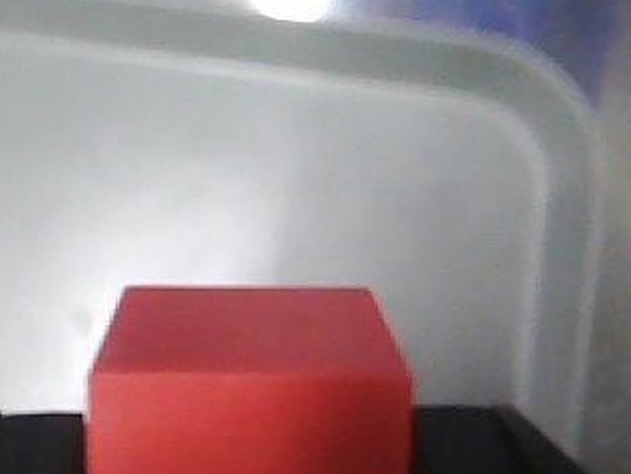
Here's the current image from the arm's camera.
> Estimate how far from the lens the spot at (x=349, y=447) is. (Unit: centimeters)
10.4 cm
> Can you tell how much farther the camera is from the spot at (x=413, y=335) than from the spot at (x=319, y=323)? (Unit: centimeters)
11.5 cm
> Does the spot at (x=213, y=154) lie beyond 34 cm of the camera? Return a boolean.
False
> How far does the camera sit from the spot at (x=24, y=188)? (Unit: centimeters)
23.9 cm
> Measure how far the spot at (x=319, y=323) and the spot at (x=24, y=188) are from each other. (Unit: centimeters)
14.1 cm
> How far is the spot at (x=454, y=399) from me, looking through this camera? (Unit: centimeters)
23.3 cm
